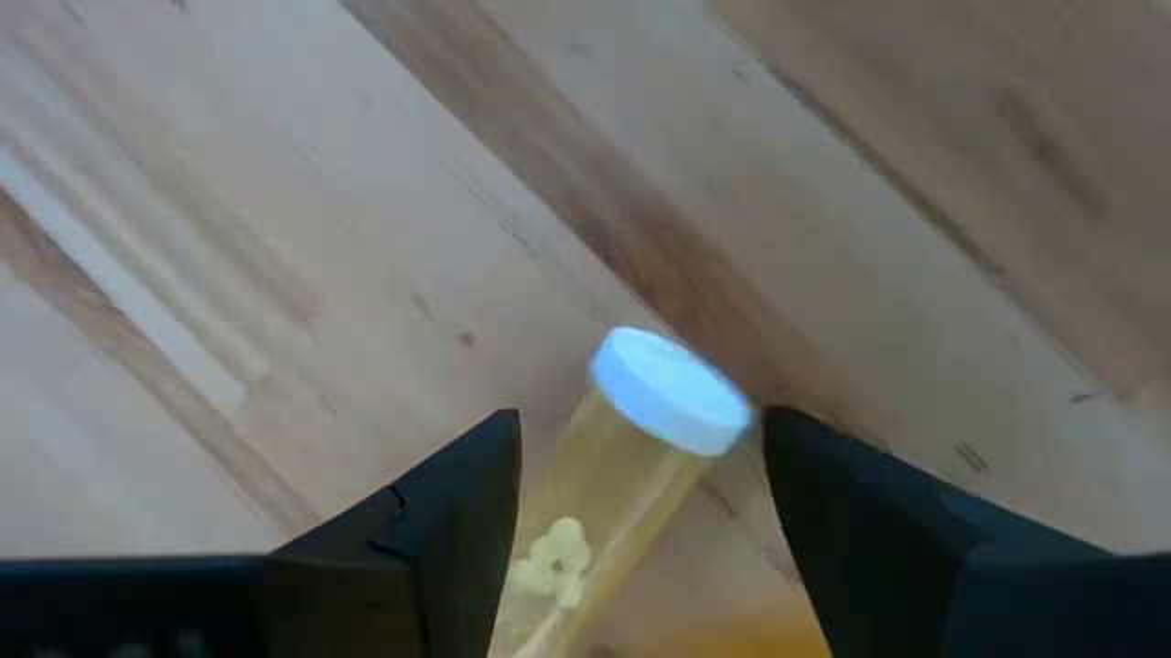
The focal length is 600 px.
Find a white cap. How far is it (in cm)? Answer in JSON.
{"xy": [661, 384], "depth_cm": 10.0}
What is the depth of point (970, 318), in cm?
10.0
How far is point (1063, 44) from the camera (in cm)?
9.1
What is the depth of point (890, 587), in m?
0.070
